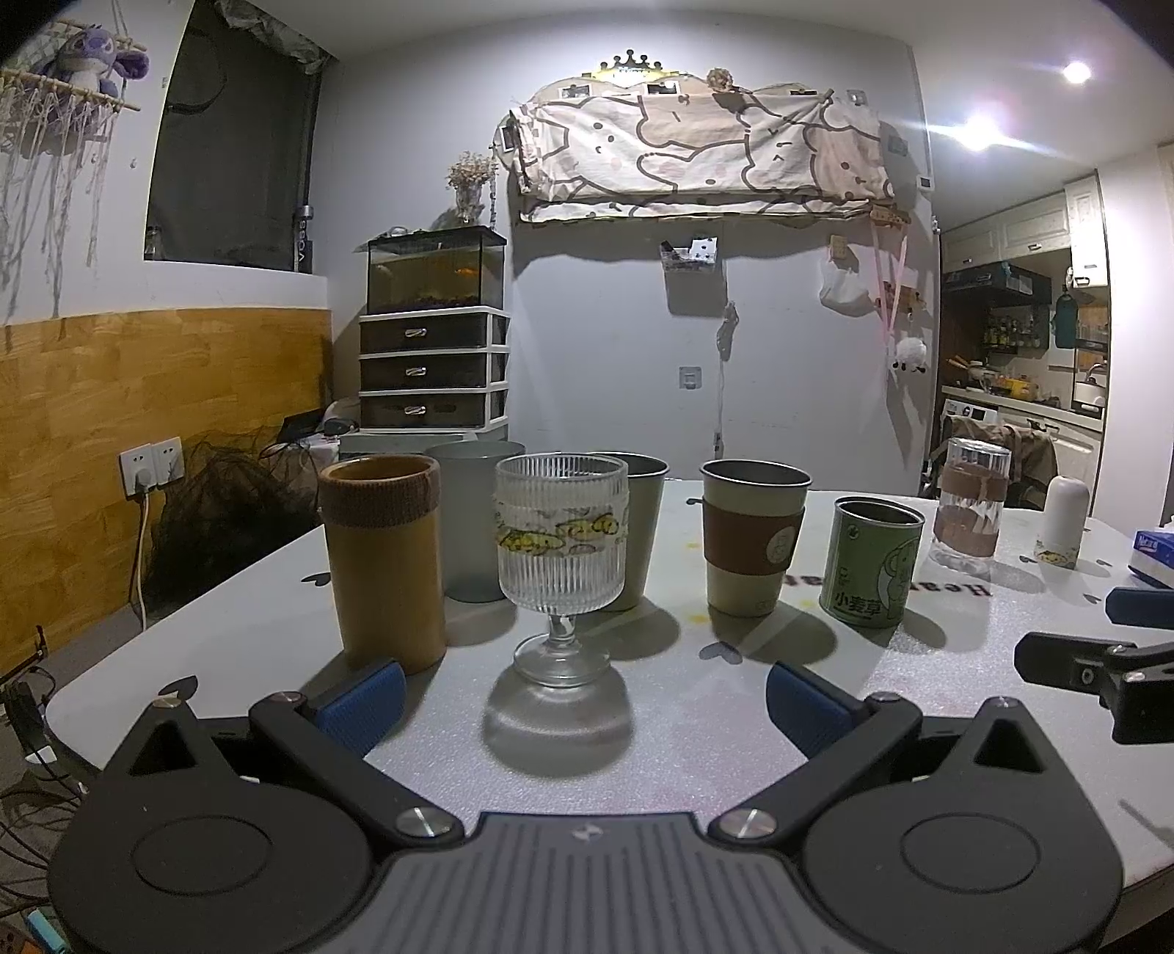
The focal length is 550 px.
camera proximity the green tin vs the bamboo cup at (382, 558) = bamboo cup
camera proximity the goblet vs the white tabletop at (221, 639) = goblet
camera proximity the fish tank vs the sleeved cup at (753, 544) = sleeved cup
viewer distance to the frosted tumbler (metres) = 0.38
the sleeved cup at (753, 544) grip opening (metres) = 0.07
